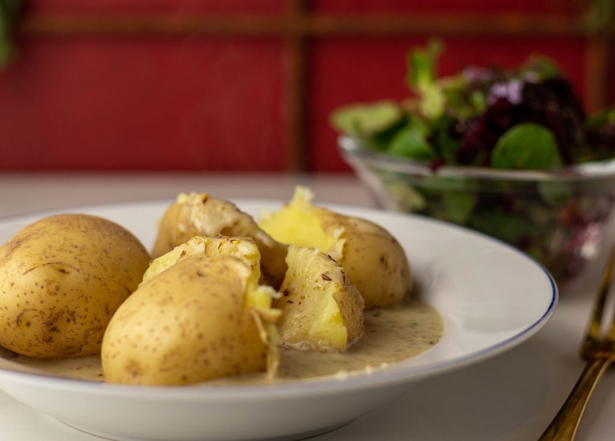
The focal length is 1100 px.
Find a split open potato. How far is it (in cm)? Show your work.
Location: (346, 247)
Edge pixels: (282, 208), (410, 286)
Size in the image = √((410 - 282)² + (286 - 208)²) = 150 px
True size ≈ 6.2 cm
Distance from the camera = focal length · true size / size in the image = 1100 · 6.2 / 150 = 45.5 cm
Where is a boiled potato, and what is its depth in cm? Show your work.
Location: (192, 325)
Edge pixels: (101, 352), (271, 302)
Size in the image = √((271 - 101)² + (352 - 302)²) = 177 px
True size ≈ 5.7 cm
Distance from the camera = focal length · true size / size in the image = 1100 · 5.7 / 177 = 35.4 cm
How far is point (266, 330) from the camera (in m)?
0.36
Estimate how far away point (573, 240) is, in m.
0.55
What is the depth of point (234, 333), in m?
0.35
